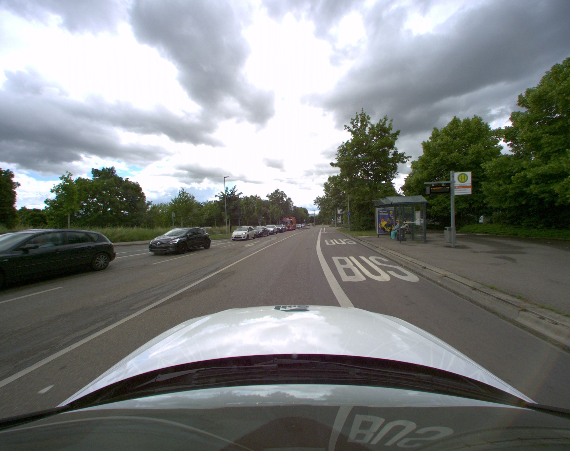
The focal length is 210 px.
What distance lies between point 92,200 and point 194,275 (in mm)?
31908

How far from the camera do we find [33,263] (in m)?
5.54

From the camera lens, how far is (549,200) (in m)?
13.2

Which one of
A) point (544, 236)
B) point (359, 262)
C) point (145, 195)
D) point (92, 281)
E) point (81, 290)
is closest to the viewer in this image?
point (81, 290)

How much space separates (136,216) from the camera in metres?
29.4

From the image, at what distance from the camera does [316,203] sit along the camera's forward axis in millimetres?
74984

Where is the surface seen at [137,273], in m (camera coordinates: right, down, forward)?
(-4.71, 1.51, 6.64)

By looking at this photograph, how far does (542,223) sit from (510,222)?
2.30 m

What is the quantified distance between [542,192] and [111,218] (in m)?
41.9

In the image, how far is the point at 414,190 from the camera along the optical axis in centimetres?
2428

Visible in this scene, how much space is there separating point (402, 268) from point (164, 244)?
10.7m

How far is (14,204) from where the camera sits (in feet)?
64.8

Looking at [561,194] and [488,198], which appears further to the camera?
[488,198]

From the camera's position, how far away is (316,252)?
10.9 meters

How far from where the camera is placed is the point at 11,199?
19.4m

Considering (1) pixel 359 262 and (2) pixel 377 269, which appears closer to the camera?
(2) pixel 377 269

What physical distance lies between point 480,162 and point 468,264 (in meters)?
18.7

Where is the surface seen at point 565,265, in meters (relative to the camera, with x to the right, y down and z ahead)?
(7.26, 1.07, 5.60)

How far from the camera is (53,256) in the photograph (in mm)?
6040

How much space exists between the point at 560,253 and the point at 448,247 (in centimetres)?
318

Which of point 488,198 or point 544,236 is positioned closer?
point 544,236

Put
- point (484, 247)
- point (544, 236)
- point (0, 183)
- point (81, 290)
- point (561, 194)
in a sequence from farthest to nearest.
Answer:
point (0, 183) > point (544, 236) > point (561, 194) > point (484, 247) > point (81, 290)

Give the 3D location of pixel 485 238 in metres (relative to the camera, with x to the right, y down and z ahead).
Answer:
(11.95, 0.86, 12.94)
